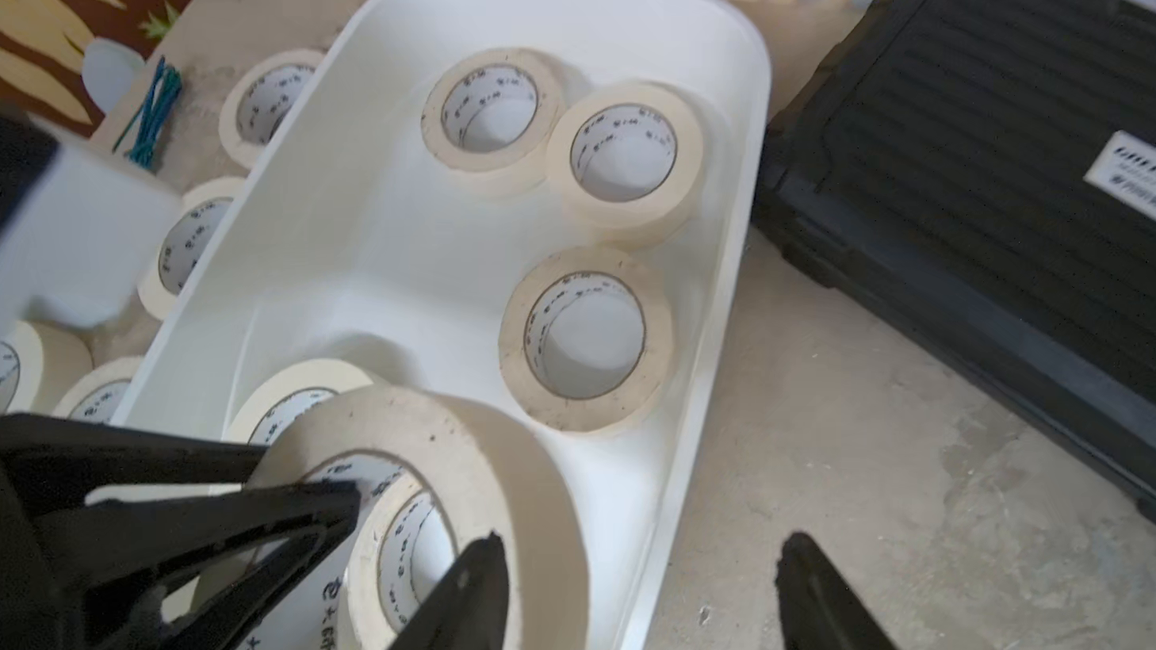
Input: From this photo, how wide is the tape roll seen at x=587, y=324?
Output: 114 millimetres
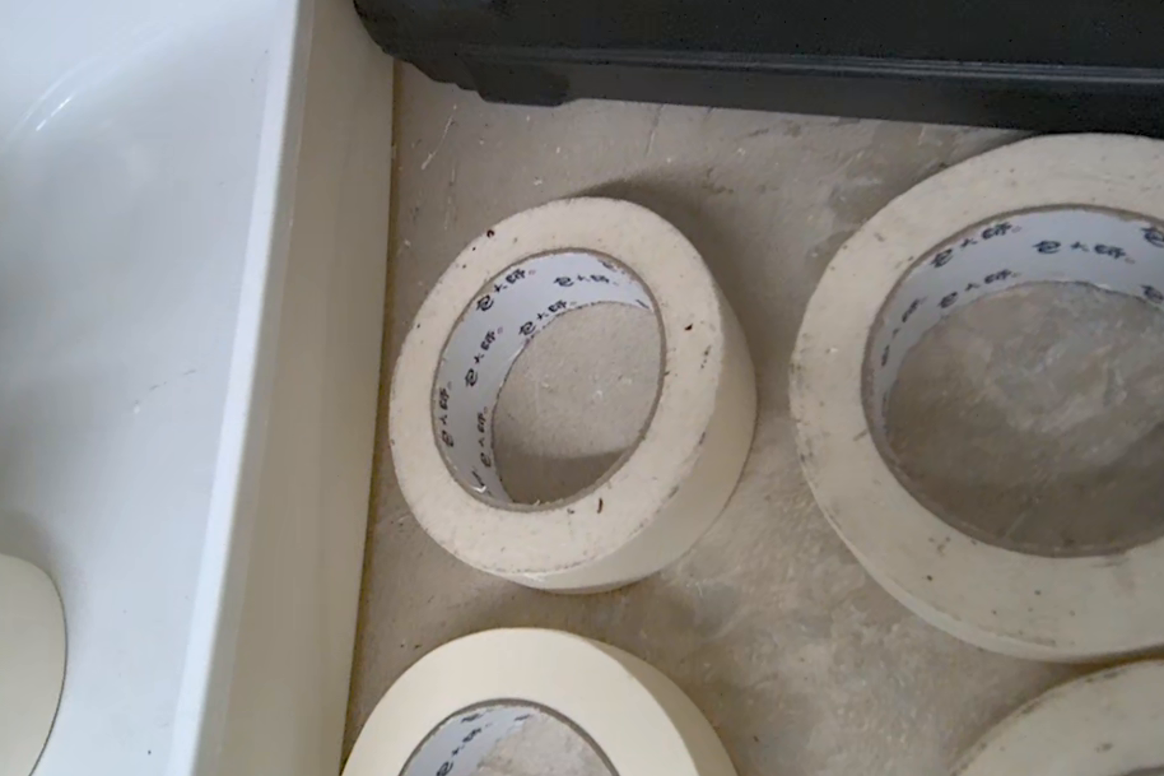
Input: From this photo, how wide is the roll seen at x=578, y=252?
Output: 117 millimetres
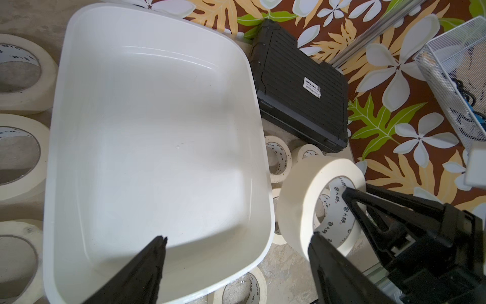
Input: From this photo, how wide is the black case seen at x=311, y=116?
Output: 363 millimetres
